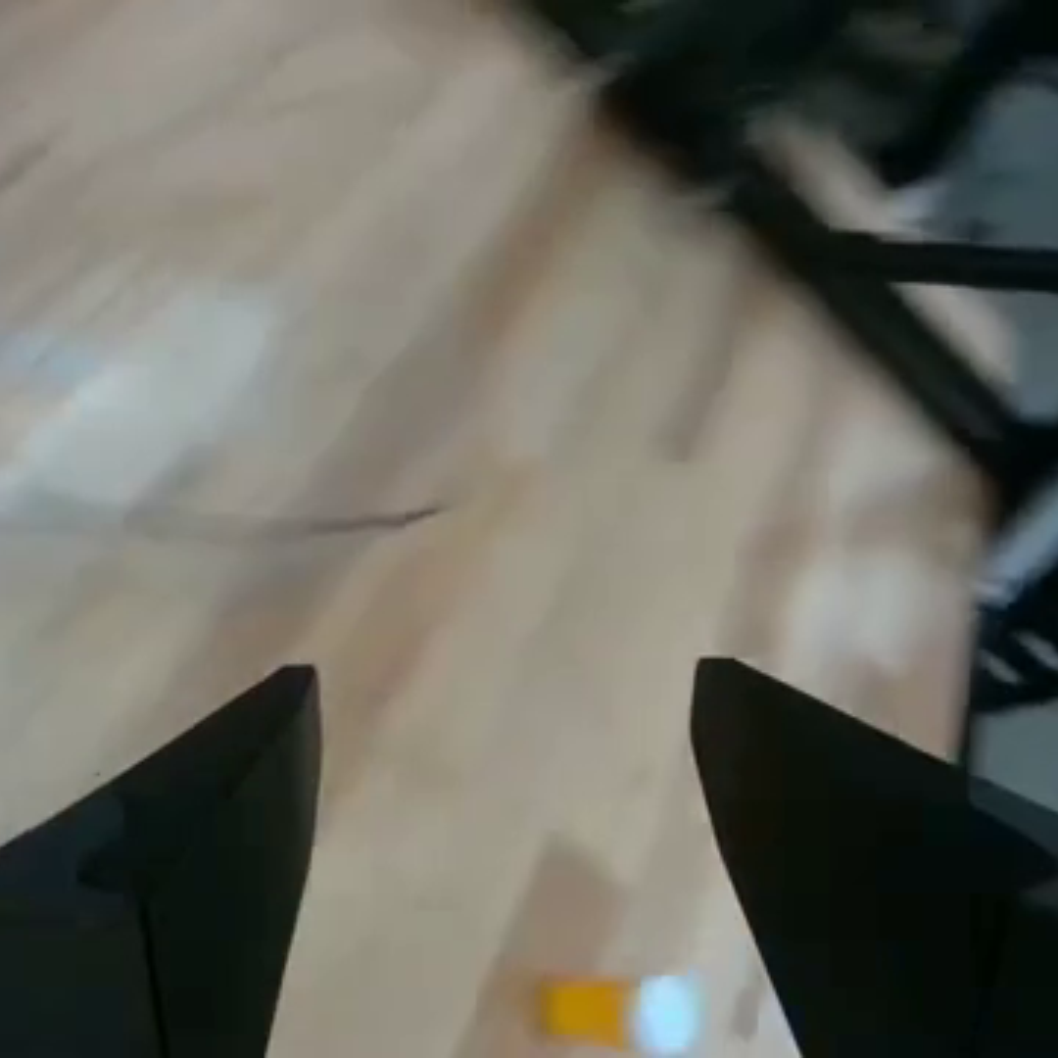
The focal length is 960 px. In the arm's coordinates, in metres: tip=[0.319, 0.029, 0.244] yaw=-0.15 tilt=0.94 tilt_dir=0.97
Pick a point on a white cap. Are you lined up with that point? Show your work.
White cap: pixel (662, 1015)
Where the gripper would land if lowered vertically: (48, 898)
Error right in the picture ~ 0.203 m
Error up in the picture ~ -0.033 m
Picture right, in the arm's axes = (cos(yaw), sin(yaw)) = (cos(-0.15), sin(-0.15)) = (0.989, -0.149)
Picture up, in the arm's axes = (-sin(yaw), cos(yaw)) = (0.149, 0.989)
Move = error right * picture right + error up * picture up = 0.203 * (0.989, -0.149) + (-0.033) * (0.149, 0.989) = (0.196, -0.063) m
Target = tip + move = (0.319, 0.029) + (0.196, -0.063) = (0.515, -0.034) m
Distance to move = sqrt(0.196**2 + (-0.063)**2) = 0.206 m
Lined up (within 0.02 m)? 0.206 >= 0.02, so no
